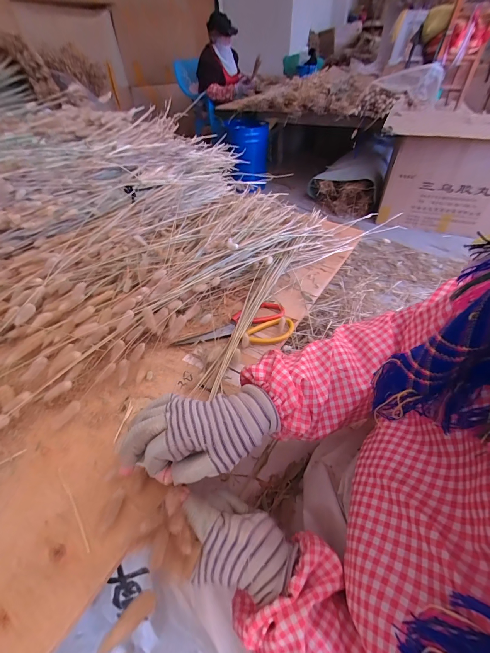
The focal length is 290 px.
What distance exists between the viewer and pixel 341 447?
0.398 meters

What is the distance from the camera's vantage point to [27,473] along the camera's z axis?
12.82 inches

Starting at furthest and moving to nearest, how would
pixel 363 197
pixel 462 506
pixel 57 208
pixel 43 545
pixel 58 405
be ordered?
pixel 363 197 → pixel 57 208 → pixel 58 405 → pixel 43 545 → pixel 462 506

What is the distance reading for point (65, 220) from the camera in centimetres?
61.7

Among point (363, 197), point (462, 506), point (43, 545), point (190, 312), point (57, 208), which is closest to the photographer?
point (462, 506)

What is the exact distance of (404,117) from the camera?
85.00 inches

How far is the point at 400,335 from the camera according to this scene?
13.33 inches

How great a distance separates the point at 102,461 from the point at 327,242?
61.9cm

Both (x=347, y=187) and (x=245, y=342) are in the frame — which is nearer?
(x=245, y=342)

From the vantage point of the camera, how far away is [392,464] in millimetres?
262

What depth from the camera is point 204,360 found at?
0.438m

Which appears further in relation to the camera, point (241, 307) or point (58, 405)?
point (241, 307)

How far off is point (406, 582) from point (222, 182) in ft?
2.881

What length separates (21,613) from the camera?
246 mm

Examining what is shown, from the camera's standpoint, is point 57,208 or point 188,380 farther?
point 57,208

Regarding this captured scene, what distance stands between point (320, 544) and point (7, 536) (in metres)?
0.305

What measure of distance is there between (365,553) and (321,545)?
4.8cm

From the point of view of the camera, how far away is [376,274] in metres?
1.715

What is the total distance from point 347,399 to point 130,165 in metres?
0.785

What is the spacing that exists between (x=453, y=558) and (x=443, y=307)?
199mm

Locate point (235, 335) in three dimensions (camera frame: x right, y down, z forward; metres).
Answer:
(-0.016, 0.014, 0.454)

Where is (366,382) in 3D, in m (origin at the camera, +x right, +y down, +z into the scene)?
(0.132, 0.061, 0.314)

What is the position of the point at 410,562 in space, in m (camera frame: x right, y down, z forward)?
(0.118, 0.168, 0.205)
